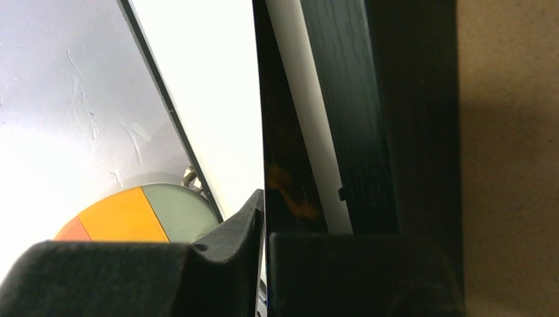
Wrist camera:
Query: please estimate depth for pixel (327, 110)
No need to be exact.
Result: 3 inches
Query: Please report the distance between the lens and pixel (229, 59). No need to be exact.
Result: 7 inches
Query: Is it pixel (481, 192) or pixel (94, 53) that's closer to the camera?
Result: pixel (481, 192)
